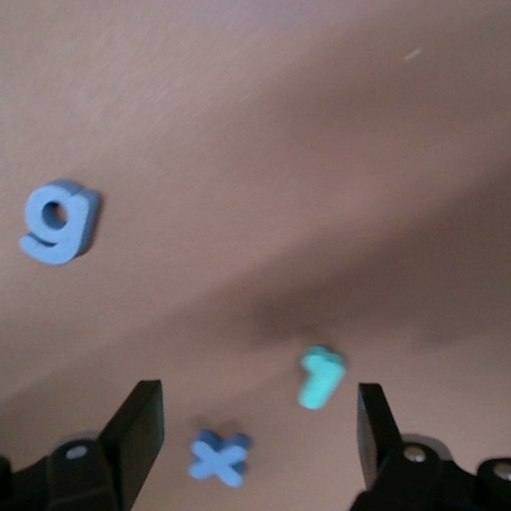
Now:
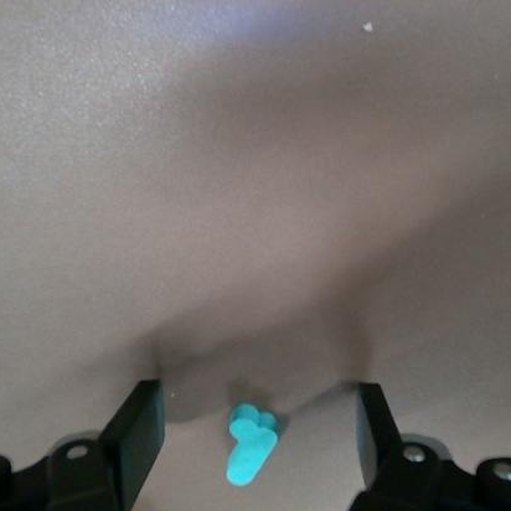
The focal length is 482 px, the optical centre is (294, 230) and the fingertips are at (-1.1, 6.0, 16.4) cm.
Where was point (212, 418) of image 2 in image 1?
[289, 354]
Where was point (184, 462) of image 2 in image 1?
[266, 390]
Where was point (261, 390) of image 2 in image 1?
[328, 334]
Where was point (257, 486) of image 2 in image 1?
[326, 410]
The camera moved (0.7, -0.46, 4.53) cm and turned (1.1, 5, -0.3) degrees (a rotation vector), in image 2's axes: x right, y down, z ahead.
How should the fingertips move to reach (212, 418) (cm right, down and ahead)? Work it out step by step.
In image 1: (289, 354)
Lens distortion: small
With the camera's turn undone = (289, 354) rotated by (-1.1, -5, 0.3) degrees = (246, 364)
Disparity in y = 364 − 418 = -54 px
Pixels from centre = 364 − 230 = 134 px
Depth = (focal length × move down − pixels from centre × move ahead) ÷ disparity = (482 × (-0.46) − 134 × 4.53) ÷ (-54) = (-221.72 − 607.02) ÷ (-54) = -828.74 ÷ (-54) = 15.3 cm
Right of the camera = (x − centre x) × depth ÷ focal length = (212 − 294) × 15.3 ÷ 482 = -2.6 cm
Down from the camera = (y − centre y) × depth ÷ focal length = (418 − 230) × 15.3 ÷ 482 = 6.0 cm
From the fingertips = (right, down, depth) − fingertips = (-2.6, 6.0, 15.3) − (-1.1, 6.0, 16.4) = (-1.5, 0.0, -1.1) cm
Between the fingers? yes
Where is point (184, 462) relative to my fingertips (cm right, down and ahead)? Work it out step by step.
In image 1: (266, 390)
Lens distortion: small
With the camera's turn undone = (266, 390) rotated by (-1.1, -5, 0.3) degrees = (222, 402)
Disparity in y = 402 − 462 = -60 px
Pixels from centre = 402 − 230 = 172 px
Depth = (focal length × move down − pixels from centre × move ahead) ÷ disparity = (482 × (-0.46) − 172 × 4.53) ÷ (-60) = (-221.72 − 779.16) ÷ (-60) = -1000.88 ÷ (-60) = 16.7 cm
Right of the camera = (x − centre x) × depth ÷ focal length = (184 − 294) × 16.7 ÷ 482 = -3.8 cm
Down from the camera = (y − centre y) × depth ÷ focal length = (462 − 230) × 16.7 ÷ 482 = 8.0 cm
From the fingertips = (right, down, depth) − fingertips = (-3.8, 8.0, 16.7) − (-1.1, 6.0, 16.4) = (-2.7, 2.0, 0.3) cm
Between the fingers? no
